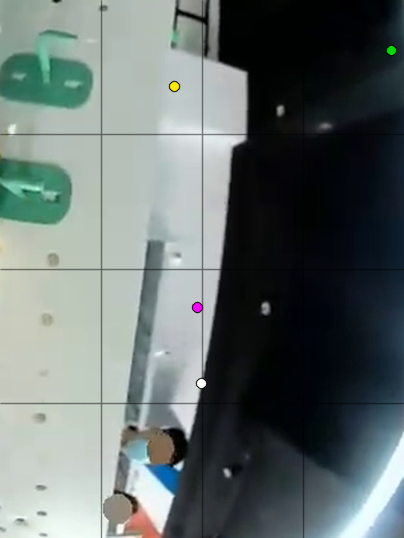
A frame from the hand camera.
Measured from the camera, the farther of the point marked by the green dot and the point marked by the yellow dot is the point marked by the yellow dot.
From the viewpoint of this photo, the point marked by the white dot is 3.00 m away.
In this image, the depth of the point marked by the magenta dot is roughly 2.90 m.
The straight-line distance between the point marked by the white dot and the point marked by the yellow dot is 2.75 m.
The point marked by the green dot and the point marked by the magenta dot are 2.51 m apart.
